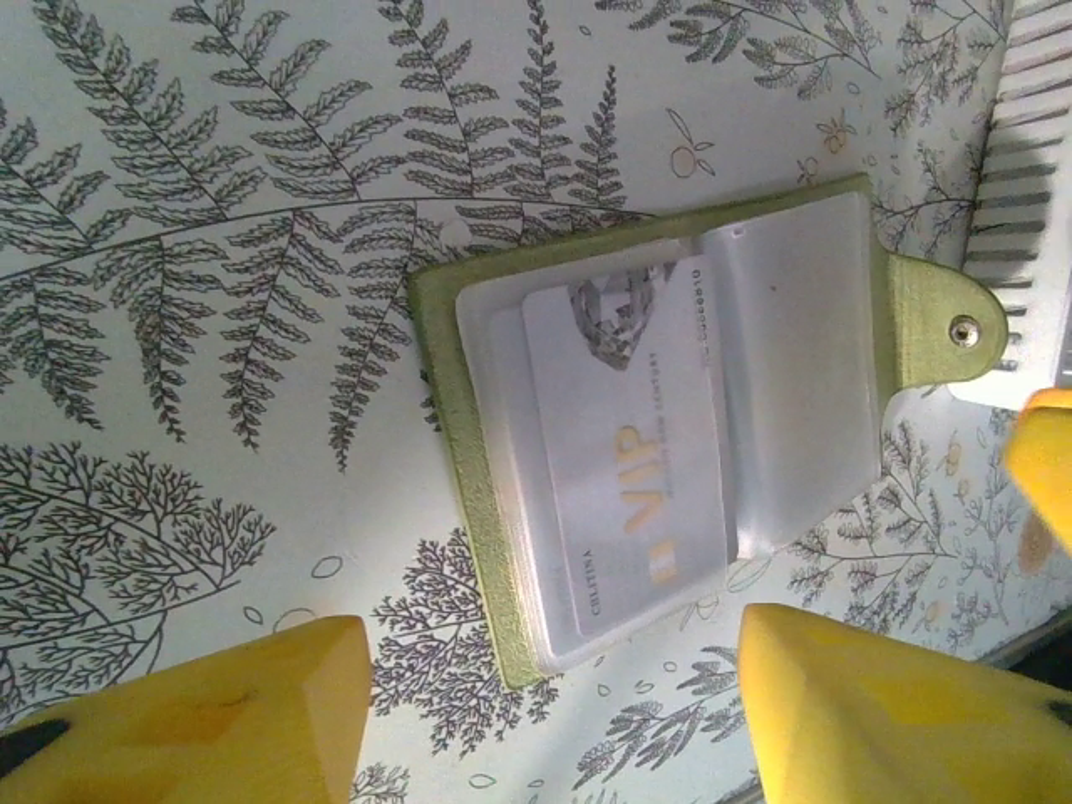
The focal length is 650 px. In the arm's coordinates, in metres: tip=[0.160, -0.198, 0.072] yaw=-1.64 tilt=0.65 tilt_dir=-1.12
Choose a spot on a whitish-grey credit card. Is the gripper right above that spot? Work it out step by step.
Whitish-grey credit card: at (645, 451)
Where the gripper would land: (403, 528)
Gap right in the picture ≈ 0.057 m
Gap up in the picture ≈ 0.012 m
Picture right, in the arm's axes = (cos(yaw), sin(yaw)) = (cos(-1.64), sin(-1.64)) = (-0.069, -0.998)
Picture up, in the arm's axes = (-sin(yaw), cos(yaw)) = (0.998, -0.069)
Move = gap right × picture right + gap up × picture up = 0.057 × (-0.069, -0.998) + 0.012 × (0.998, -0.069) = (0.008, -0.058) m
New position = tip + move = (0.160, -0.198) + (0.008, -0.058) = (0.168, -0.256) m
Distance to move = √(0.008² + (-0.058)²) = 0.059 m
Lined up (within 0.02 m)? 0.059 ≥ 0.02, so no
